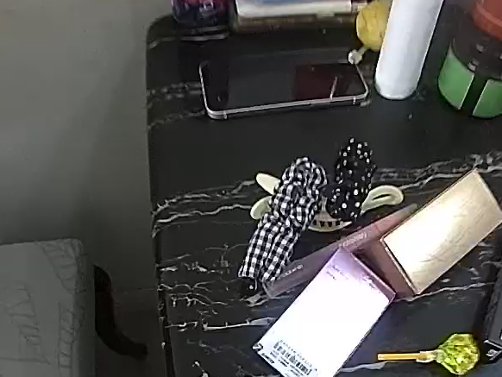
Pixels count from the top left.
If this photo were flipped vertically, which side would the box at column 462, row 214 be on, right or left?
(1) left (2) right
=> 2
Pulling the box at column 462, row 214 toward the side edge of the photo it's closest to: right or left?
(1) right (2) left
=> 1
